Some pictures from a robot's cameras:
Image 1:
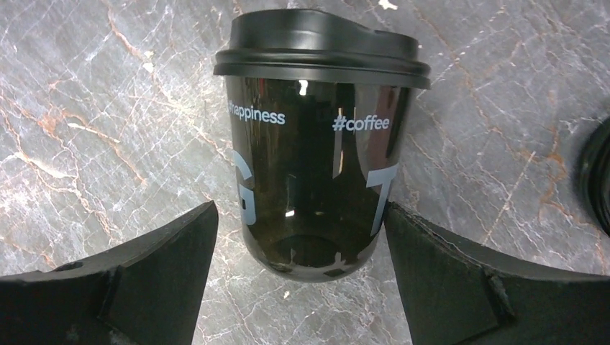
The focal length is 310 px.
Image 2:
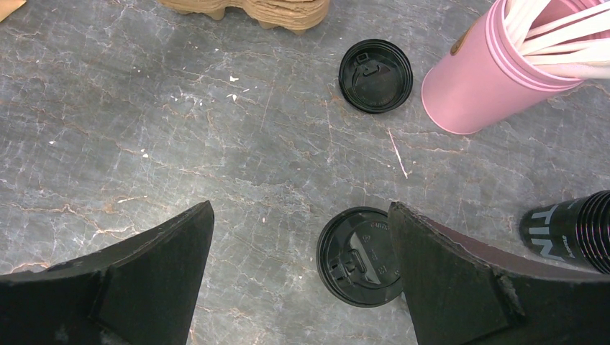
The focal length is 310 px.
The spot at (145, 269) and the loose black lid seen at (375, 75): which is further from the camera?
The loose black lid seen at (375, 75).
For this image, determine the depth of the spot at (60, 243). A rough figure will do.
Approximately 35 cm.
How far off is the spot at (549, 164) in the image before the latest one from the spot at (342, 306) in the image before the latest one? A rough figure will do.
Just about 15 cm.
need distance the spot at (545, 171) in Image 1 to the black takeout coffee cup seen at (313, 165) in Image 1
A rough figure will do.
Straight line: 16 cm.
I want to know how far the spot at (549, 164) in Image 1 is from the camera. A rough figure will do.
Somewhere near 18 cm.
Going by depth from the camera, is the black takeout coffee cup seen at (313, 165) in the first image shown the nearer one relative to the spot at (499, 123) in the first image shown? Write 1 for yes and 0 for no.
1
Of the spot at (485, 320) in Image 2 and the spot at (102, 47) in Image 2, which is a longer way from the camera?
The spot at (102, 47) in Image 2, it's more distant.
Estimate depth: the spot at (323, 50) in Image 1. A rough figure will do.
9 cm.
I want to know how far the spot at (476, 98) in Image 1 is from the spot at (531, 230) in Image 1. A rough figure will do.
It comes to 9 cm.
